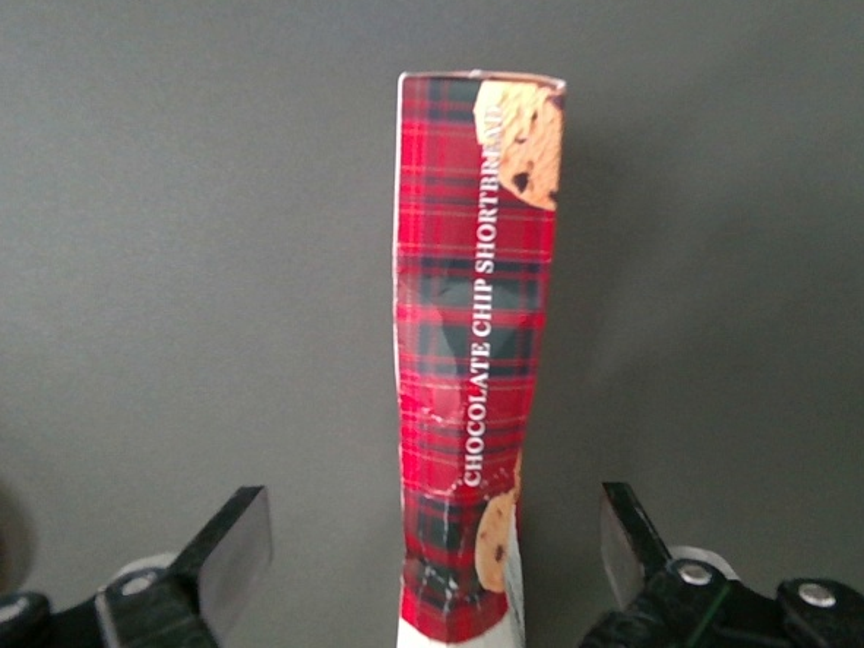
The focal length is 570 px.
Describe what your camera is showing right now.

A narrow, slightly crumpled package with a red and dark plaid pattern stands against a plain grey background. White lettering running up its side reads "CHOCOLATE CHIP SHORTBREAD", with pictures of cookies near the top and bottom. Your two black gripper fingers are open at the lower left and lower right.

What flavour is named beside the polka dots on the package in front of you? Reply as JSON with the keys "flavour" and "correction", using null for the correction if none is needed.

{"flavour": "chocolate chip shortbread", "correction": "The package has a tartan plaid pattern, not polka dots."}

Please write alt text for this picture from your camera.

A red plaid chocolate chip shortbread package between two open black gripper fingers, against a grey background.

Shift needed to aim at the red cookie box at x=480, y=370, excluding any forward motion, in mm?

14 mm right and 39 mm up.

